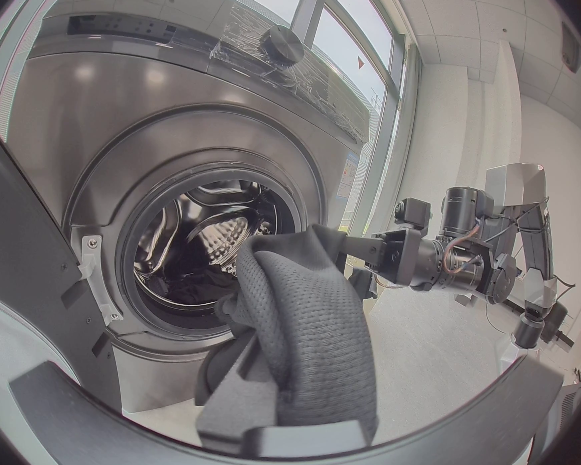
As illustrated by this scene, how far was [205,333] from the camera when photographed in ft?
0.94

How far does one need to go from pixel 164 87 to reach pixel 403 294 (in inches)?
64.14

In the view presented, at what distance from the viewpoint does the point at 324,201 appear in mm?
359

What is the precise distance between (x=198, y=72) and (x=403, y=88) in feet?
8.70

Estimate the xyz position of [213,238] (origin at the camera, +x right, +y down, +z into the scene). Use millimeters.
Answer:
(-255, 21, 549)

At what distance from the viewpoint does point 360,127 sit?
33.0cm

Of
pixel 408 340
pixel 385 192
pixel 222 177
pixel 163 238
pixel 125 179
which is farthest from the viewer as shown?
pixel 385 192

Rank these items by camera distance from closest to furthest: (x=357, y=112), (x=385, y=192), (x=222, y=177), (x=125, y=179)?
(x=125, y=179) < (x=222, y=177) < (x=357, y=112) < (x=385, y=192)

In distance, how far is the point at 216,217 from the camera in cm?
50.4

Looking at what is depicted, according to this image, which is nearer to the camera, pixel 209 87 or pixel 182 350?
pixel 209 87

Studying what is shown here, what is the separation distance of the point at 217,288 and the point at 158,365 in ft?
0.67

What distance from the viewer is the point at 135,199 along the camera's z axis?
0.14m

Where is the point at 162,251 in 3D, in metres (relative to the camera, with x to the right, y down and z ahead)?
(-0.372, 0.060, 0.433)

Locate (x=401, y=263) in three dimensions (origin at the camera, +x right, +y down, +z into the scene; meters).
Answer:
(0.099, 0.028, 0.139)

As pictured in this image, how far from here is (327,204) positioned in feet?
1.21

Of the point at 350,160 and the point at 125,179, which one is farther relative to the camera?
the point at 350,160

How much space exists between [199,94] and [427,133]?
254.6 centimetres

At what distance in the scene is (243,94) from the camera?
16.2 cm

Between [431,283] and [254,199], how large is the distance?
55.2 cm

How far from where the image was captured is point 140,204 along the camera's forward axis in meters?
0.14

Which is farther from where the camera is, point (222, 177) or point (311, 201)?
point (311, 201)

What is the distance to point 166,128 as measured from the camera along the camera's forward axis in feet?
0.43

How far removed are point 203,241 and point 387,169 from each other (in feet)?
6.84
